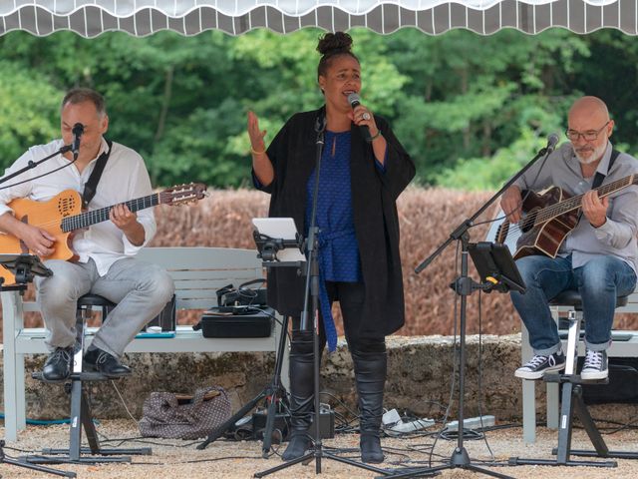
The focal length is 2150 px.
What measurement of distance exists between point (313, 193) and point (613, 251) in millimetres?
1491

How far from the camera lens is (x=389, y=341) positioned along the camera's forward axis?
1233 centimetres

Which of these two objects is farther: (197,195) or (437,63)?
(437,63)

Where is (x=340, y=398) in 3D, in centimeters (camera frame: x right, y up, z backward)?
(12, -89, -1210)

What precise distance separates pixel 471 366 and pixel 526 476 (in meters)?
2.69

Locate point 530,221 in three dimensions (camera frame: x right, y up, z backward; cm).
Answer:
(103, 9, -1043)

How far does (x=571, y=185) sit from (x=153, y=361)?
2.97 m

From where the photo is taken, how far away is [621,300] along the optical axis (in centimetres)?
1018

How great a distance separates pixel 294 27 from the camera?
1099cm

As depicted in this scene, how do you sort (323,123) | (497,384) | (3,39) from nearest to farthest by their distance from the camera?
(323,123) → (497,384) → (3,39)

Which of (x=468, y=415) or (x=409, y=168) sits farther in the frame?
(x=468, y=415)

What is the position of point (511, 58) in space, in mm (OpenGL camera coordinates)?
(2309, 2166, -25765)

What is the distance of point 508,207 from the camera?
34.5 ft

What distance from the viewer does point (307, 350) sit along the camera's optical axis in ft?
32.7

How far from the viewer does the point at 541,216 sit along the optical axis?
10.3m

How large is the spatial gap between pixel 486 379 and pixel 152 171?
13.4 m

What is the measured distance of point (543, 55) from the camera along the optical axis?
2570 centimetres

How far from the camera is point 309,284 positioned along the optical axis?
357 inches

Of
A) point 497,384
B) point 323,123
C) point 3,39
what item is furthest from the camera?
point 3,39

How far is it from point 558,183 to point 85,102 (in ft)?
7.70

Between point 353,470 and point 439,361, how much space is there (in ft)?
7.99

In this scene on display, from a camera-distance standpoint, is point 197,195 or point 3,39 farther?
point 3,39

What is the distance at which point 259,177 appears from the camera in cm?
993
